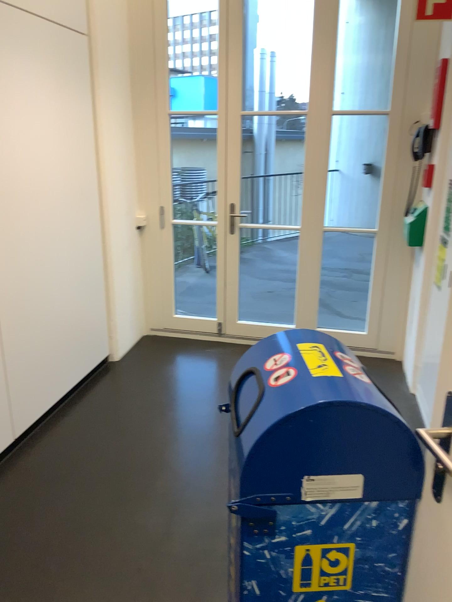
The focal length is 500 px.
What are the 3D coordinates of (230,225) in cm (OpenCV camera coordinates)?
(4, -51, 373)

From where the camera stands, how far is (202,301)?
167 inches

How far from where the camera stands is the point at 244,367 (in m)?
1.21

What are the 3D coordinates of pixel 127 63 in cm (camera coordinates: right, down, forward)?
(-66, -155, 335)

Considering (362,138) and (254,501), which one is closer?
(254,501)

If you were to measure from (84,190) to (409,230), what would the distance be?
214 cm

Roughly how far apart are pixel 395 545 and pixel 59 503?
5.37 feet

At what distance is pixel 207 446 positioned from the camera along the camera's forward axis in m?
2.63

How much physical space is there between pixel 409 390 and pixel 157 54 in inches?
113

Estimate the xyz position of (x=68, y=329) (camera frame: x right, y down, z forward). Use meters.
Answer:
(-0.95, 0.21, 3.04)

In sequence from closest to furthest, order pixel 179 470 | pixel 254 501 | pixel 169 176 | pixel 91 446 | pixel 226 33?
pixel 254 501 < pixel 179 470 < pixel 91 446 < pixel 226 33 < pixel 169 176

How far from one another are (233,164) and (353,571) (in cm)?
295

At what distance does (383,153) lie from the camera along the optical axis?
3361 millimetres

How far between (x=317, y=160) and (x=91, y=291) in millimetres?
1761

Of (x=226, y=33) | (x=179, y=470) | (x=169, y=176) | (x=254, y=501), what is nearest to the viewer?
(x=254, y=501)

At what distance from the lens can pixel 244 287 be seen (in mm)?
4598

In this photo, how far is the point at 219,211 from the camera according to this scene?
3.72 metres

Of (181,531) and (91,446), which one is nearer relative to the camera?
(181,531)

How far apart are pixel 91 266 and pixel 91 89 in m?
1.10

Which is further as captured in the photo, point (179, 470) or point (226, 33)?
point (226, 33)

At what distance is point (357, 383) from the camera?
40.1 inches

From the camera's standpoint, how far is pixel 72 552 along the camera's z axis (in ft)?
6.39

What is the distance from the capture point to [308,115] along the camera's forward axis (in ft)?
11.1
